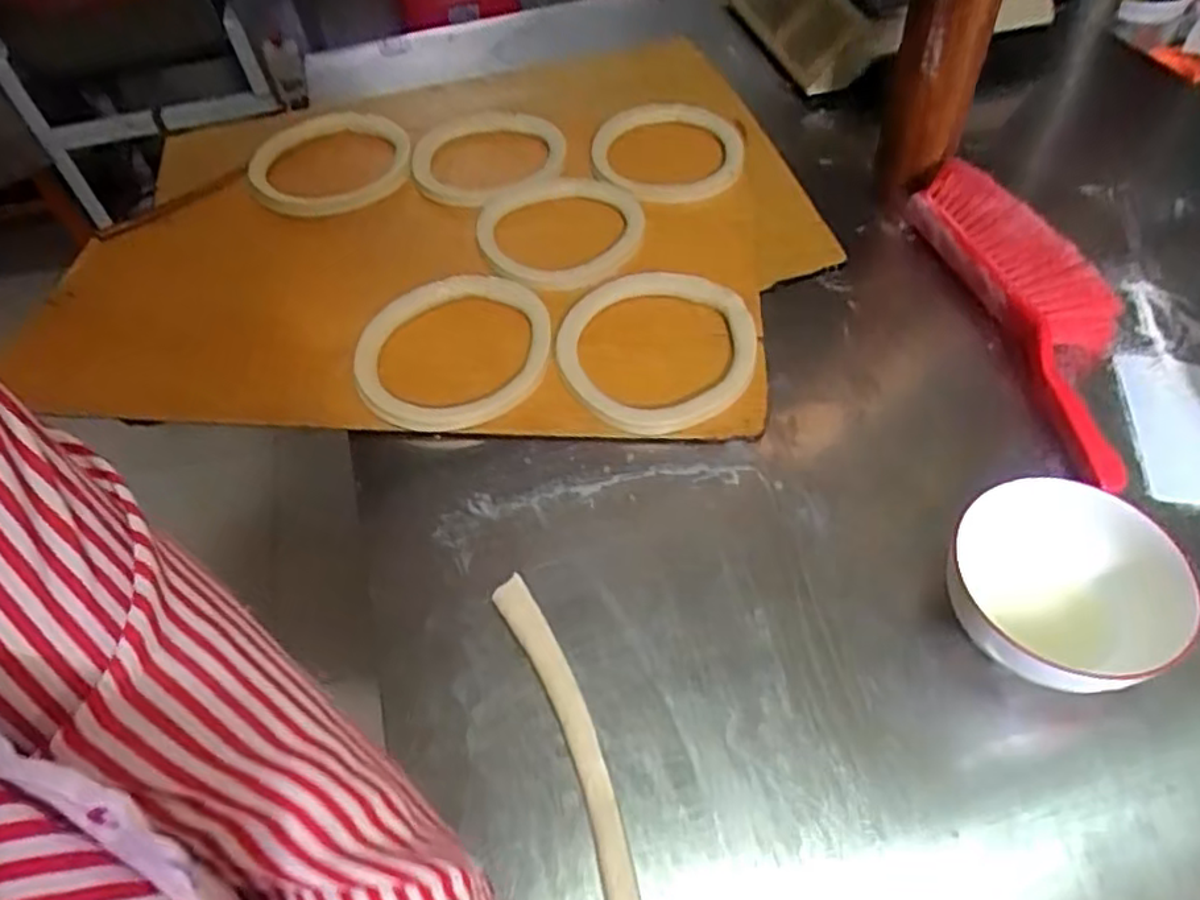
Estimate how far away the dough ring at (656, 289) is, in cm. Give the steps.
Edge pixels: (554, 347), (759, 346)
Actual span ≈ 18.4 cm
Span in pixels = sqrt((759 - 554)^2 + (347 - 346)^2) = 205 px
Focal length ≈ 770 px
Distance = focal length * actual span / span in pixels = 770 * 18.4 / 205 = 69.1 cm
